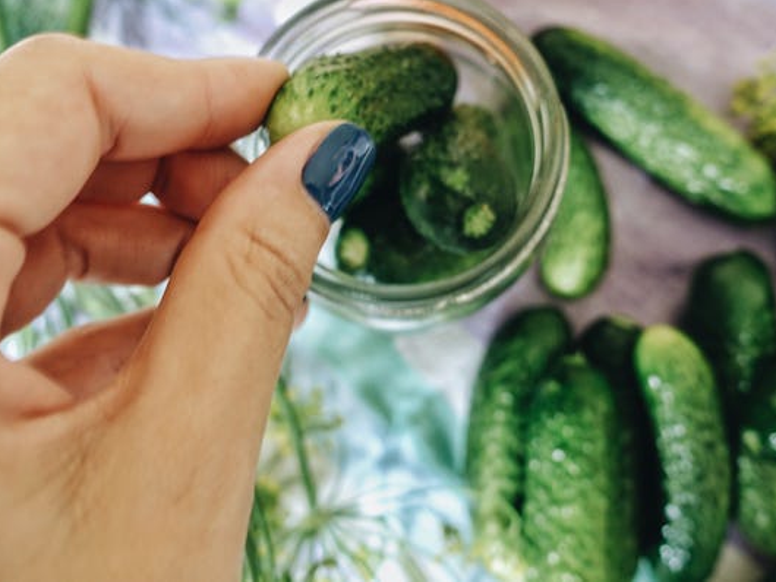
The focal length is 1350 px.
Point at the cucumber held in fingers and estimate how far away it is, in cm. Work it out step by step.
Location: (368, 91)
Opposite edges: (268, 108), (457, 78)
Size in pixels = sqrt((457 - 268)^2 + (108 - 78)^2) = 191 px
Real size ≈ 4.3 cm
Depth = focal length * real size / size in pixels = 1350 * 4.3 / 191 = 30.4 cm
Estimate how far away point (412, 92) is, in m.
0.310
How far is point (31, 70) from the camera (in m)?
0.260
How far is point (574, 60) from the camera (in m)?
0.370
